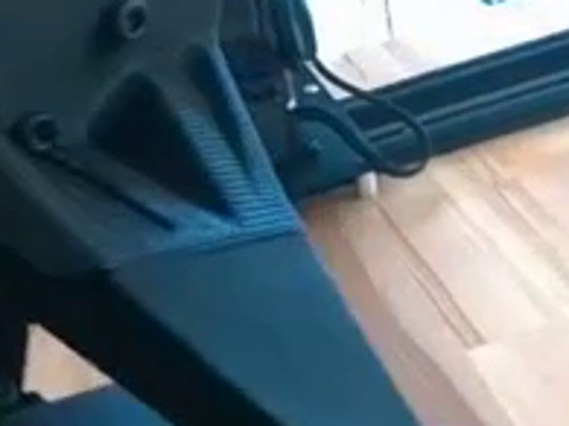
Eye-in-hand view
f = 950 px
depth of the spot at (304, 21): 22.8 inches.
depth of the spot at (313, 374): 3.8 inches.
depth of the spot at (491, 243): 21.4 inches.
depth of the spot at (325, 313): 4.1 inches.
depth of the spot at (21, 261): 4.0 inches.
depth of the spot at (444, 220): 22.4 inches.
